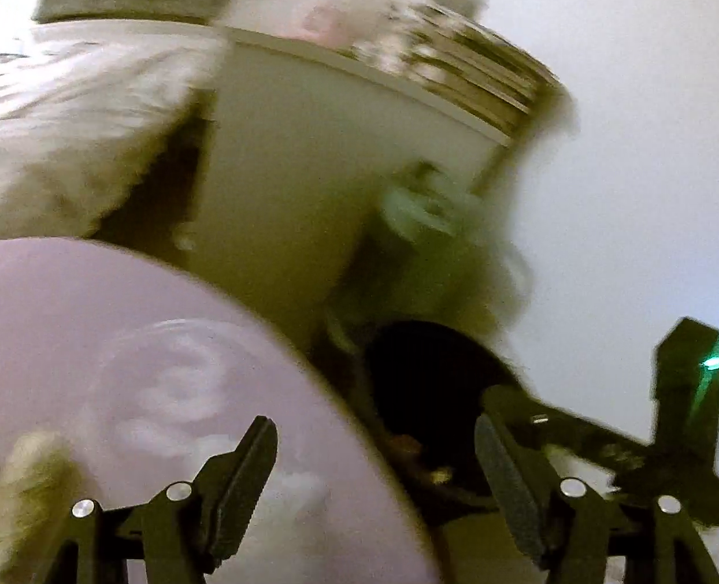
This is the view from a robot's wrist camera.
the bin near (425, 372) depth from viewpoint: 52.7 cm
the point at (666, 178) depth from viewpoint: 37.5 cm
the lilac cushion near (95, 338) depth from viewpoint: 19.2 cm
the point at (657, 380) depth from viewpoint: 18.7 cm
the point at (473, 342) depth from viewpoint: 49.4 cm
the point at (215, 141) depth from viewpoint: 58.4 cm
